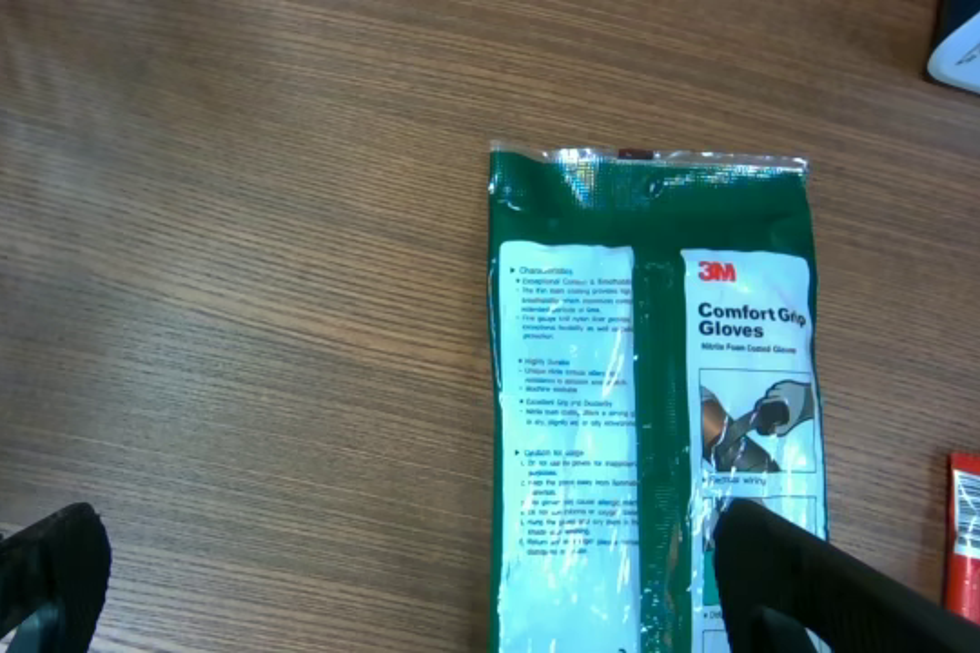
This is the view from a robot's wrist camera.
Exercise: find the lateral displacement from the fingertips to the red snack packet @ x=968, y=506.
right: 22.1 centimetres

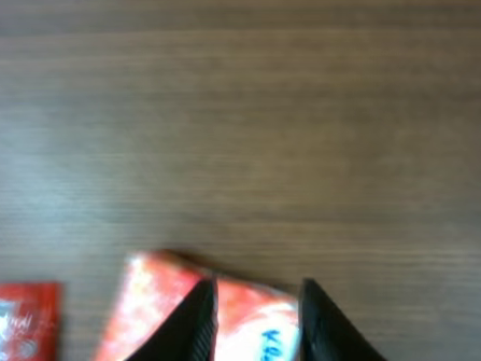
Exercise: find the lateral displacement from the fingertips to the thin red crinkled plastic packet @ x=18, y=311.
left: 11.0 centimetres

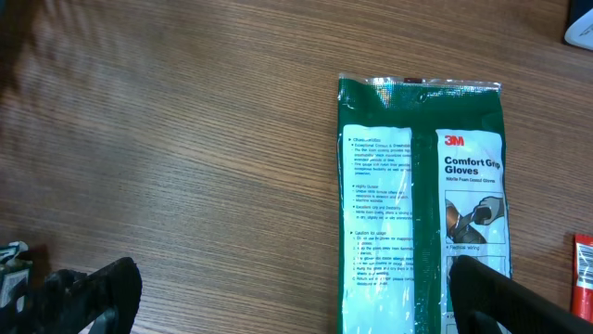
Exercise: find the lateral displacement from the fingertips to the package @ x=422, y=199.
right: 9.3 centimetres

